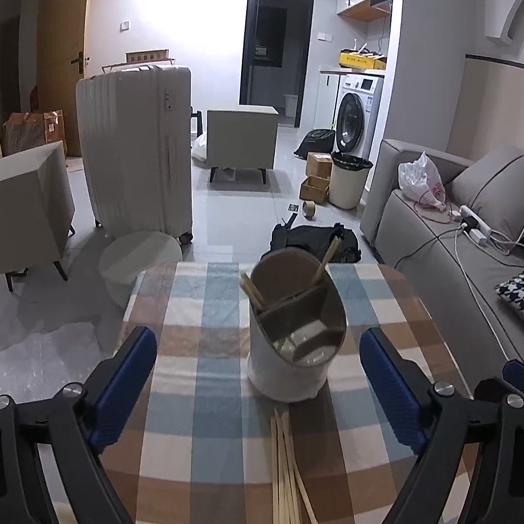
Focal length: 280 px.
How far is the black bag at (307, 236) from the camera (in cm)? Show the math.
True size ≈ 37.4 cm
Opposite edges: (273, 231), (358, 245)
Apparent size = sqrt((358 - 273)^2 + (245 - 231)^2) = 86 px
Distance from the camera = focal length * true size / apparent size = 280 * 37.4 / 86 = 121.8 cm
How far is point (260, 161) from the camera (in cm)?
173.5
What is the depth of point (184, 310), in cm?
47.5
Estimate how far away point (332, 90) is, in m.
2.54
